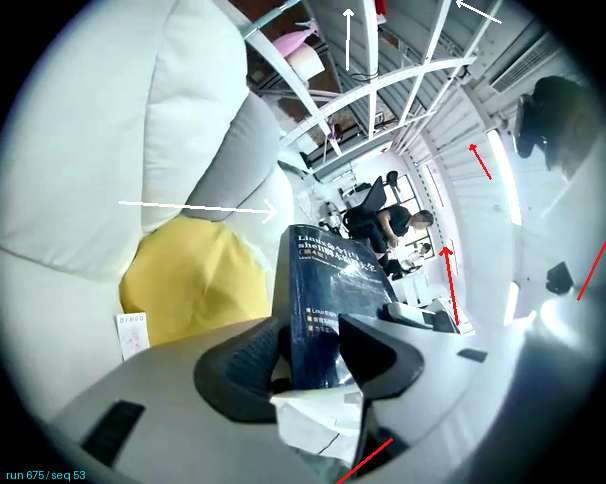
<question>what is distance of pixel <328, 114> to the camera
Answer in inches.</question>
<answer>It's roughly 27.1 inches from the lens.</answer>
